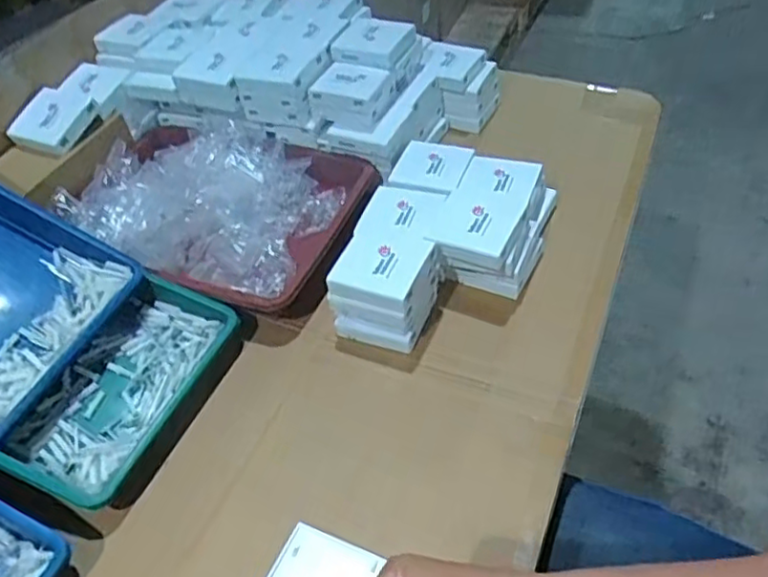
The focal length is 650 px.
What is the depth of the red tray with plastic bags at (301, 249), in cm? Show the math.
Endpoints: (61, 167), (351, 219)
Real span ≈ 36.2 cm
Span in pixels = √((351 - 61)² + (219 - 167)²) = 295 px
Distance = focal length × real span / span in pixels = 650 × 36.2 / 295 = 79.8 cm
